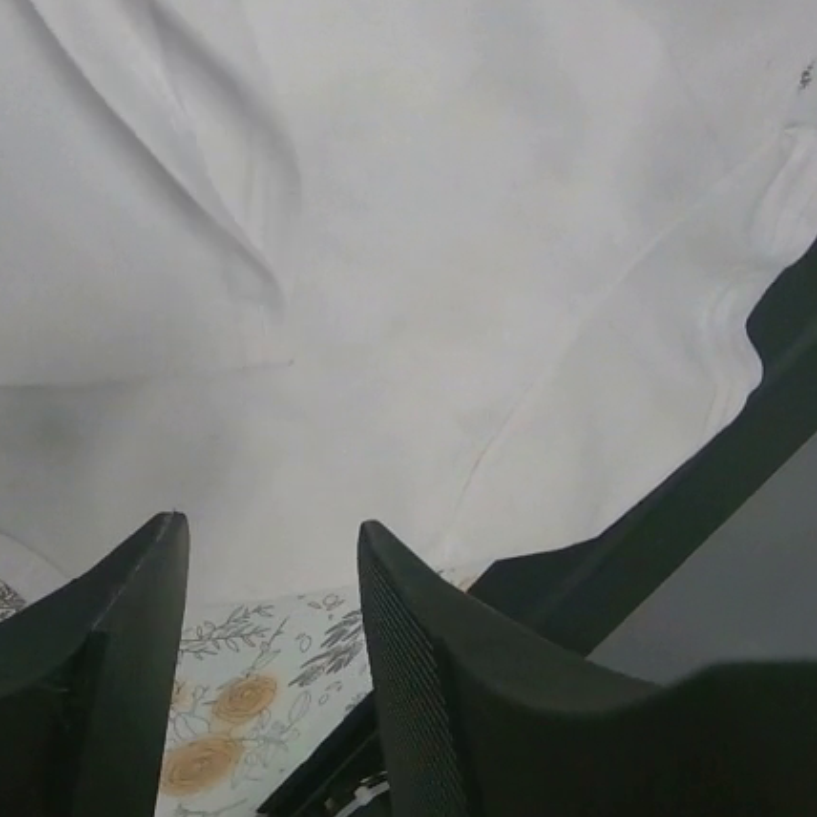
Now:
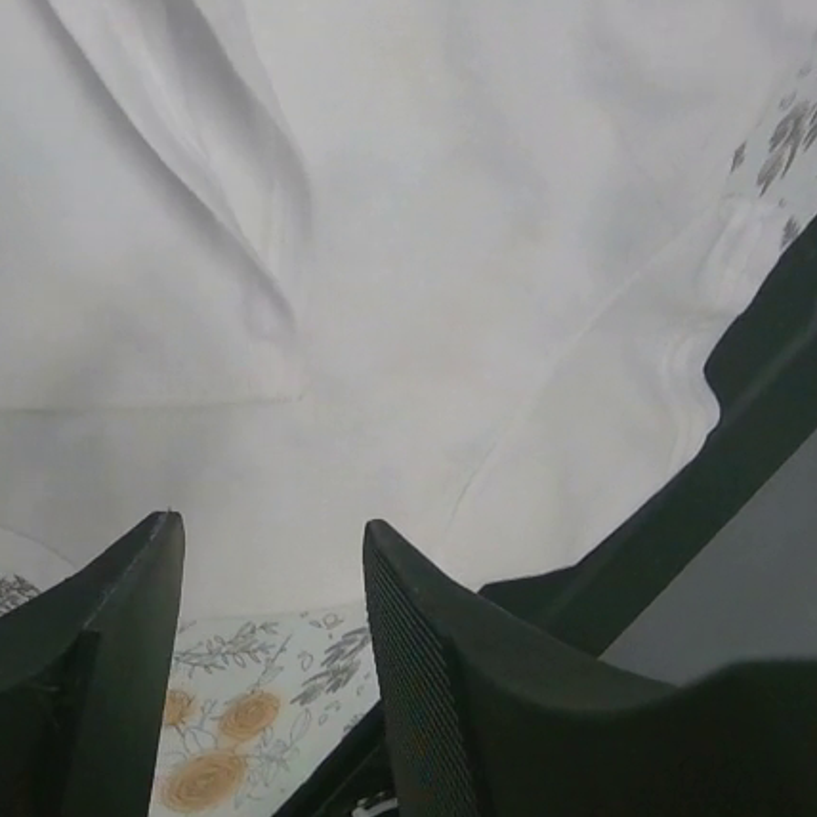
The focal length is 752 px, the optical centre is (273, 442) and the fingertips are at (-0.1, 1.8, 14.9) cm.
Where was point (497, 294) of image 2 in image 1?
[518, 243]
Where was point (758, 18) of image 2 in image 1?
out of view
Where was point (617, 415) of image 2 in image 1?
[649, 375]
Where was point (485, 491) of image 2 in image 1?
[500, 462]
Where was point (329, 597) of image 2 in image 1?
[328, 578]
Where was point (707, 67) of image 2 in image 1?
out of view
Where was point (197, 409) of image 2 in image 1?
[177, 380]
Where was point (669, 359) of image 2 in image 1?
[709, 313]
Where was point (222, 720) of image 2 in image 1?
[215, 705]
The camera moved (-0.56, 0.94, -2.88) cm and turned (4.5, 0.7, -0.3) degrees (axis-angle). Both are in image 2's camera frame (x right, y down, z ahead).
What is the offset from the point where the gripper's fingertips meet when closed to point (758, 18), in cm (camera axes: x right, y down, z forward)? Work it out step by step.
In image 1: out of view, so can't triangulate
Depth by eye ≈ 24.2 cm
Right of the camera ≈ 15.9 cm
Down from the camera ≈ -13.9 cm
From the fingertips = (right, down, depth) − fingertips = (15.9, -13.9, 24.2) − (-0.1, 1.8, 14.9) = (16.0, -15.7, 9.3) cm
Would the fingertips close on that exact spot? no
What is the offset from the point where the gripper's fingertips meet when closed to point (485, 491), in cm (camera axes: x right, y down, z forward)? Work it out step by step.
In image 1: (500, 462)
Lens distortion: small
Without the rotation = (500, 462) rotated by (-4.5, -0.7, 0.3) degrees = (491, 522)
Disparity in y = 522 − 491 = 31 px
Pixels from centre = 522 − 442 = 80 px
Depth = (focal length × move down − pixels from centre × move ahead) ÷ disparity = (752 × 0.94 − 80 × (-2.88)) ÷ 31 = (706.88 − (-230.4)) ÷ 31 = 937.28 ÷ 31 = 30.2 cm
Right of the camera = (x − centre x) × depth ÷ focal length = (485 − 273) × 30.2 ÷ 752 = 8.5 cm
Down from the camera = (y − centre y) × depth ÷ focal length = (491 − 442) × 30.2 ÷ 752 = 2.0 cm
From the fingertips = (right, down, depth) − fingertips = (8.5, 2.0, 30.2) − (-0.1, 1.8, 14.9) = (8.6, 0.2, 15.3) cm
Would the fingertips close on that exact spot? no
